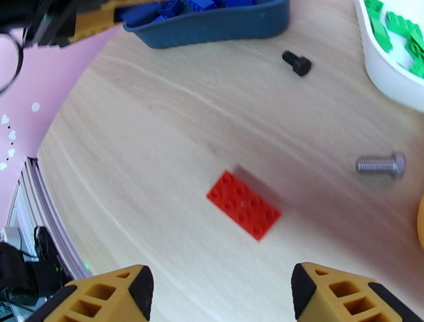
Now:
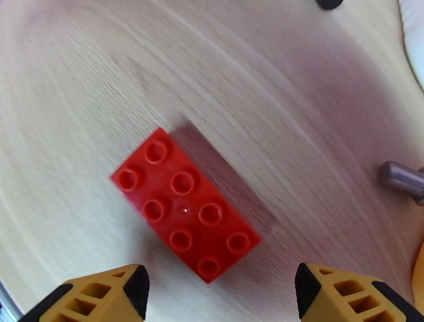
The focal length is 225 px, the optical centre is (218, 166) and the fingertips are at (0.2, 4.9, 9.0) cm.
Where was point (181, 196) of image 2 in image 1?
[240, 197]
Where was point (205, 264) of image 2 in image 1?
[254, 228]
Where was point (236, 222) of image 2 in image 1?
[266, 205]
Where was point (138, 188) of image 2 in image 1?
[219, 197]
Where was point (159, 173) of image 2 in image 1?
[228, 189]
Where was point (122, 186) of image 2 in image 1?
[212, 198]
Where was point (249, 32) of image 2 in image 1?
[261, 110]
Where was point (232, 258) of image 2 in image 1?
[268, 223]
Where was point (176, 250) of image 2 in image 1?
[240, 223]
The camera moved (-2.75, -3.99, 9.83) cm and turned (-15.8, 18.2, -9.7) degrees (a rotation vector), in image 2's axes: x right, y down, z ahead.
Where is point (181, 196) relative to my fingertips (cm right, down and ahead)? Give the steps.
In image 1: (240, 197)
Lens distortion: small
Without the rotation = (240, 197) rotated by (15.8, -18.2, 9.7) degrees = (167, 131)
Parallax in y = 131 - 196 = -65 px
Pixels from centre = 131 - 166 = -35 px
Depth = (focal length * move down - pixels from centre * move ahead) / parallax = (225 * (-3.99) - (-35) * 9.83) / (-65) = (-897.75 - (-344.05)) / (-65) = -553.7 / (-65) = 8.5 cm
Right of the camera = (x - centre x) * depth / focal length = (181 - 218) * 8.5 / 225 = -1.4 cm
Down from the camera = (y - centre y) * depth / focal length = (196 - 166) * 8.5 / 225 = 1.1 cm
From the fingertips = (right, down, depth) - fingertips = (-1.4, 1.1, 8.5) - (0.2, 4.9, 9.0) = (-1.6, -3.8, -0.5) cm
Between the fingers? no
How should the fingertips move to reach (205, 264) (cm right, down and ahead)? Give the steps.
In image 1: (254, 228)
Lens distortion: small
Without the rotation = (254, 228) rotated by (15.8, -18.2, 9.7) degrees = (176, 163)
Parallax in y = 163 - 264 = -101 px
Pixels from centre = 163 - 166 = -3 px
Depth = (focal length * move down - pixels from centre * move ahead) / parallax = (225 * (-3.99) - (-3) * 9.83) / (-101) = (-897.75 - (-29.49)) / (-101) = -868.26 / (-101) = 8.6 cm
Right of the camera ≈ -0.5 cm
Down from the camera ≈ 4.0 cm
From the fingertips = (right, down, depth) - fingertips = (-0.5, 4.0, 8.6) - (0.2, 4.9, 9.0) = (-0.7, -0.9, -0.4) cm
Between the fingers? yes
